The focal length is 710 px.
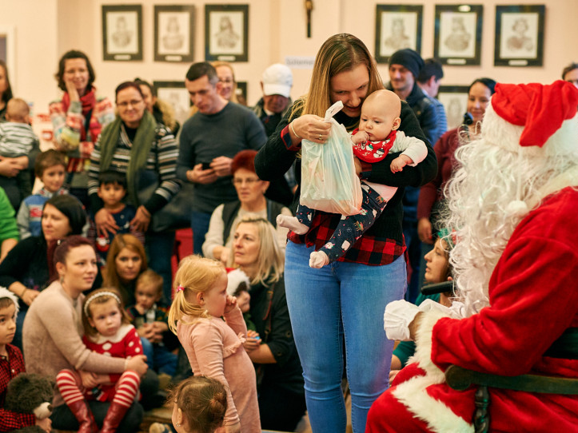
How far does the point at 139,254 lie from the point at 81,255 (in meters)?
0.62

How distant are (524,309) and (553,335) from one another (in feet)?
0.31

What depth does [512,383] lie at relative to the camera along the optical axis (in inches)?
65.5

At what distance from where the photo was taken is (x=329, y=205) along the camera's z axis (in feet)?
6.89

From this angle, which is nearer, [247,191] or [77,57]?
[247,191]

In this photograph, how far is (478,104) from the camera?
4.49m

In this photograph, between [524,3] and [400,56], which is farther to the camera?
[524,3]

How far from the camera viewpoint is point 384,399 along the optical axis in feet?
5.92

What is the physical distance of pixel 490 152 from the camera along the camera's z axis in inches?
69.9

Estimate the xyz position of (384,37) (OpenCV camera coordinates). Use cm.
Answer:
(93, -173, 685)

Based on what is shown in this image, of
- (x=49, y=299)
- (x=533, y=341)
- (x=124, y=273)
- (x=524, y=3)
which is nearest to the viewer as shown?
(x=533, y=341)

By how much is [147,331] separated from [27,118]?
2.20 m

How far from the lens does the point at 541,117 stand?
1632mm

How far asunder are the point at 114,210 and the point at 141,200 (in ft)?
0.61

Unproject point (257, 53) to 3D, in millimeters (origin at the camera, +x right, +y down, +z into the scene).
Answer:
(-323, -1646, 7166)

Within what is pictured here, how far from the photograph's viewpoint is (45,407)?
2971 millimetres

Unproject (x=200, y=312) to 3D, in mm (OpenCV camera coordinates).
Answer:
(-323, 350, 2578)

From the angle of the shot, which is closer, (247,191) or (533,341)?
(533,341)

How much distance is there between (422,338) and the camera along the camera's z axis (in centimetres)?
180

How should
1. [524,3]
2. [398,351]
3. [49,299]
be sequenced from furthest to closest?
1. [524,3]
2. [49,299]
3. [398,351]

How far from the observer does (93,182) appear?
4470 mm

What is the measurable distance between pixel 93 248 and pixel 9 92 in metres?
2.02

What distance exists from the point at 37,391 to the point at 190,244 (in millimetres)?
2247
